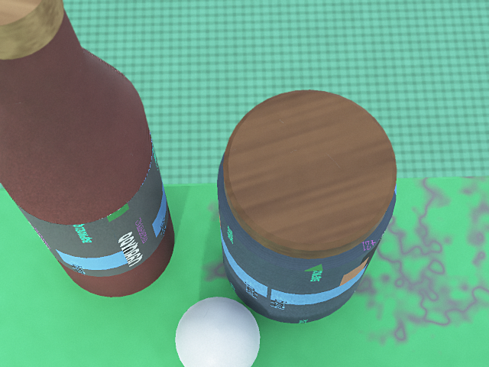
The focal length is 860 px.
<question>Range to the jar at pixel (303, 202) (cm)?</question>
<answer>~31.9 centimetres</answer>
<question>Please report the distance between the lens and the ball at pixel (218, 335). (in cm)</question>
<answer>~38.4 centimetres</answer>
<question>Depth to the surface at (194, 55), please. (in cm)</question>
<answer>~138.0 centimetres</answer>
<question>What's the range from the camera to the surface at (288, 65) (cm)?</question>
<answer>~137.3 centimetres</answer>
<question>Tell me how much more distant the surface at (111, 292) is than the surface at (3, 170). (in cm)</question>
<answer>~12.4 centimetres</answer>
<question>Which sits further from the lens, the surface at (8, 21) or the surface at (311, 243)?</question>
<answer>the surface at (311, 243)</answer>
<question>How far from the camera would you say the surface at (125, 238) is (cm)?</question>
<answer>~35.5 centimetres</answer>
